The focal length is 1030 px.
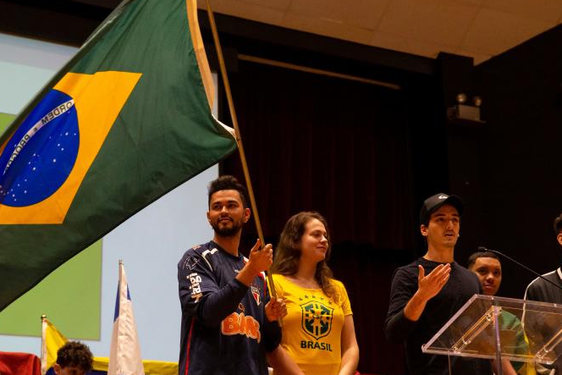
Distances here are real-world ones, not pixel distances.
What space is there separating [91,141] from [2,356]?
1.89 m

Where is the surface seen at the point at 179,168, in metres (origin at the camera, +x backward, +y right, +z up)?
(-3.12, -0.31, 0.06)

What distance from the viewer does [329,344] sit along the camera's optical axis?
150 inches

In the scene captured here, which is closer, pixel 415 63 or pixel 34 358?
pixel 34 358

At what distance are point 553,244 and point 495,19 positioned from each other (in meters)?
1.75

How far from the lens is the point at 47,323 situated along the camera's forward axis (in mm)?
4984

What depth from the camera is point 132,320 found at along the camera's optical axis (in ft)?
15.5

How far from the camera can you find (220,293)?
3.28 m

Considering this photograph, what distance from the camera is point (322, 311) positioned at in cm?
384

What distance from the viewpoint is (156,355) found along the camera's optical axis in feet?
20.2

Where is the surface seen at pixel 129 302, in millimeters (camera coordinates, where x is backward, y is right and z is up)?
(-4780, -702, -532)

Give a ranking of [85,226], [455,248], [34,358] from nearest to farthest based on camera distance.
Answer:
1. [85,226]
2. [34,358]
3. [455,248]

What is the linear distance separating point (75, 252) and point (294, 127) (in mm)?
5122

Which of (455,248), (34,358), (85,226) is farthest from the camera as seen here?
(455,248)

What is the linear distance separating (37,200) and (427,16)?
514 cm

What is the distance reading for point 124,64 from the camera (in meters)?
3.30

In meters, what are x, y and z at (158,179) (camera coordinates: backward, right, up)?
(-3.12, -0.37, 0.03)

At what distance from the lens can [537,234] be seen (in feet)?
25.2

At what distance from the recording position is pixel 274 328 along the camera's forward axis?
3557mm

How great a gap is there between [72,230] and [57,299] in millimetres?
3024

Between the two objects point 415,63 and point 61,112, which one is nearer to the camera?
point 61,112

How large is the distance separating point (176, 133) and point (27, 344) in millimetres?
3055

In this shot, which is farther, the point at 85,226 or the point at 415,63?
the point at 415,63
